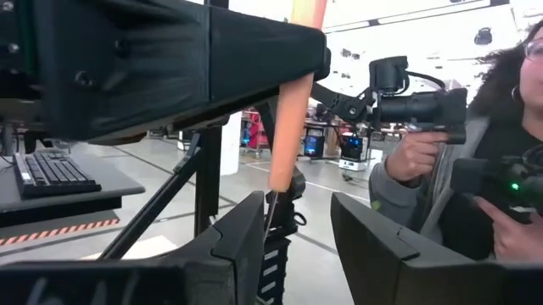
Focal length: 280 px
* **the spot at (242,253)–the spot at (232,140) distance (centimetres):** 438.3
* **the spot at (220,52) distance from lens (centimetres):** 7.2
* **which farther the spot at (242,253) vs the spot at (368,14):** spot at (368,14)
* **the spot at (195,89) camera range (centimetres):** 7.4
